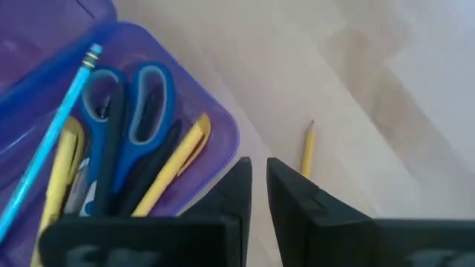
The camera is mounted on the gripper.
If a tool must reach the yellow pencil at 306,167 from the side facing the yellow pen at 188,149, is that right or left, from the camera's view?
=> Left
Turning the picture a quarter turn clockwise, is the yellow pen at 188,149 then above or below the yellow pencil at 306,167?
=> Above
